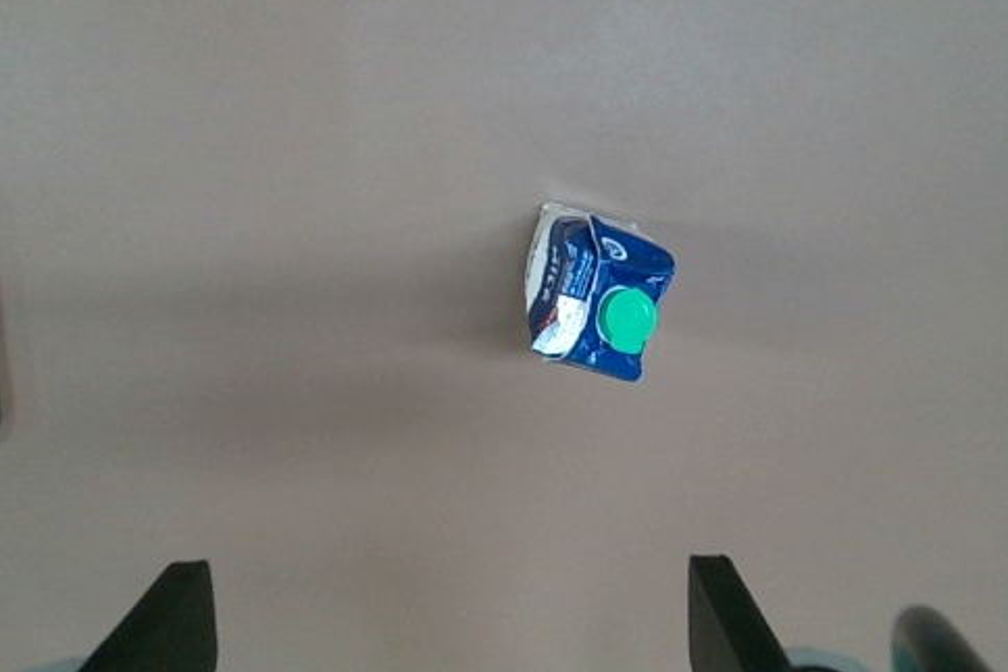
[request] Give me the range from the camera to the green cap near 627,315.
[reply] ~43.9 cm
[request] Grasp planning: width of the green cap near 627,315?
[reply] ~3.1 cm
